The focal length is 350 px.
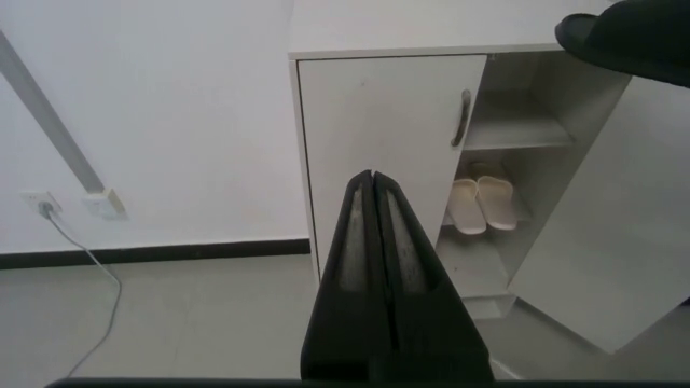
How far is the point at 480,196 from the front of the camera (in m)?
0.860

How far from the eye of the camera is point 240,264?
1180mm

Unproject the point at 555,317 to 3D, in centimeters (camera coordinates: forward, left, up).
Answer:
(87.3, -52.9, -29.6)

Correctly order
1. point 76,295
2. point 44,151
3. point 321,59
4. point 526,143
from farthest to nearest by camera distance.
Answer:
point 76,295 > point 44,151 > point 526,143 > point 321,59

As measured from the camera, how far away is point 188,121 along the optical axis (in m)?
0.838

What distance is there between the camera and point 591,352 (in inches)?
39.14

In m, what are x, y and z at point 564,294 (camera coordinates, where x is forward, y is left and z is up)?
(0.824, -0.519, -0.226)

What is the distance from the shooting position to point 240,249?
3.824 ft

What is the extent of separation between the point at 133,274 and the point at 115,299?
9.0cm

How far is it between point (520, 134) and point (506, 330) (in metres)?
0.630

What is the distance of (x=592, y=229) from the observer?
0.692 m

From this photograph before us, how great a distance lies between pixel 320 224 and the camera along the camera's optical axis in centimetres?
66.9

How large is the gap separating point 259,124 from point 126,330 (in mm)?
729

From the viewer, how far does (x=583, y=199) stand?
2.207ft

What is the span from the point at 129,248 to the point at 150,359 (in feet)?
1.183

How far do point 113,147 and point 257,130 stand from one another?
36.0 centimetres

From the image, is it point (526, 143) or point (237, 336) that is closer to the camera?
point (526, 143)

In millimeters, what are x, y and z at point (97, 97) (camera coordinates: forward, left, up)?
(783, 546, 225)

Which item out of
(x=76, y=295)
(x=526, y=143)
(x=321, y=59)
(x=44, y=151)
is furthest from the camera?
(x=76, y=295)

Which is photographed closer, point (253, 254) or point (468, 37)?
point (468, 37)

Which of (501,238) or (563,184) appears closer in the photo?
(563,184)

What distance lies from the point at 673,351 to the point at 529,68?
92.9cm

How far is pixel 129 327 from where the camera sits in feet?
3.392
